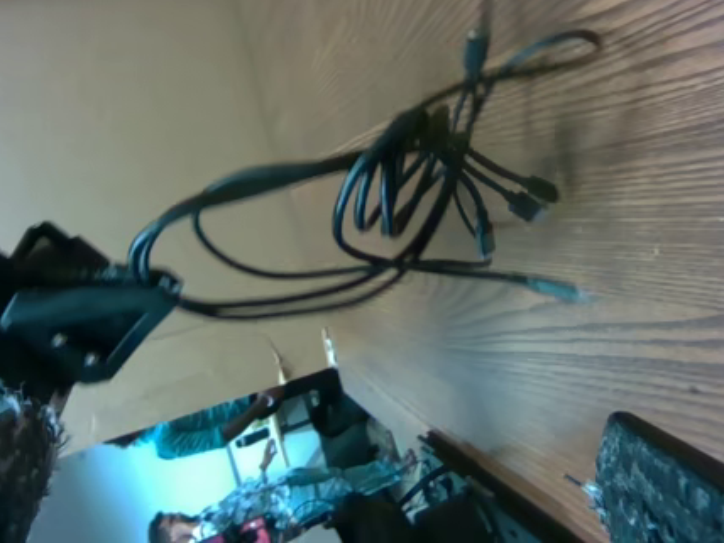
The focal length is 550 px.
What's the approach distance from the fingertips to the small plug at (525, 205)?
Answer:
28.0 cm
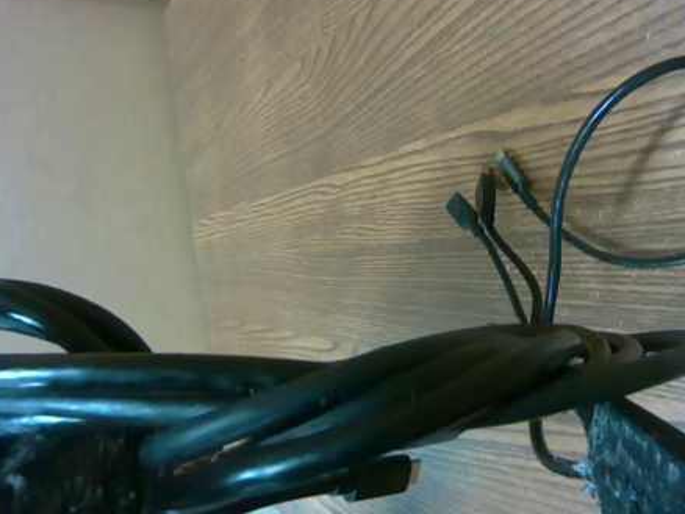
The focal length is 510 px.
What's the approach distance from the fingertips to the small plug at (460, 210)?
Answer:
24.6 cm
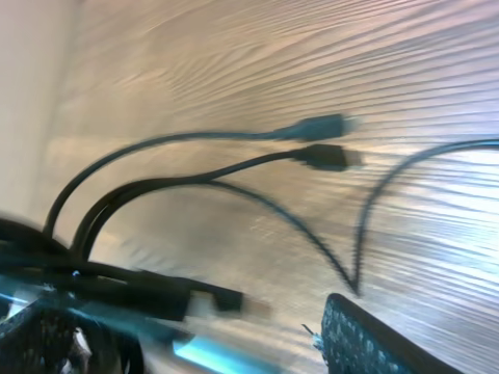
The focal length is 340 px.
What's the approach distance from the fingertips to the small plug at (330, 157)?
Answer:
22.5 cm
